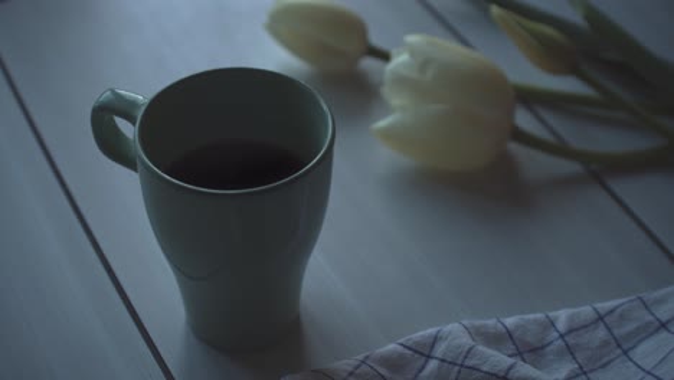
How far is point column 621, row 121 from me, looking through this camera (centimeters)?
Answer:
I'd say 77.7 cm.
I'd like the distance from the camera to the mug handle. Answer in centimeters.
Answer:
The depth is 60.8 cm.
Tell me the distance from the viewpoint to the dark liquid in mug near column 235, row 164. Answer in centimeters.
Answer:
Estimated at 61.8 cm.
